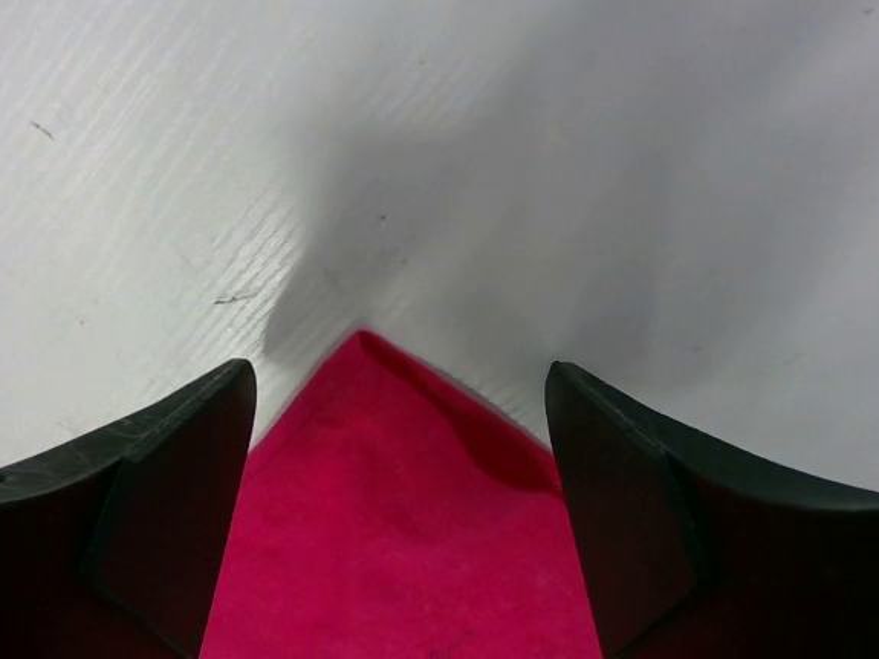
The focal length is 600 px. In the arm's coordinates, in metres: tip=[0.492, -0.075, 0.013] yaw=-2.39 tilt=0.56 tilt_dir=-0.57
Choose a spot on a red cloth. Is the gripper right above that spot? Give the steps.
Red cloth: pixel (401, 529)
Going straight down, the gripper lands at: (391, 359)
Error right in the image ≈ 0.003 m
Error up in the image ≈ -0.052 m
Image right, in the arm's axes = (cos(yaw), sin(yaw)) = (cos(-2.39), sin(-2.39)) = (-0.731, -0.683)
Image up, in the arm's axes = (-sin(yaw), cos(yaw)) = (0.683, -0.731)
Move = error right × image right + error up × image up = 0.003 × (-0.731, -0.683) + (-0.052) × (0.683, -0.731) = (-0.038, 0.036) m
New position = tip + move = (0.492, -0.075) + (-0.038, 0.036) = (0.454, -0.039) m
Length of the move = √((-0.038)² + 0.036²) = 0.052 m
Lined up (within 0.02 m)? 0.052 ≥ 0.02, so no
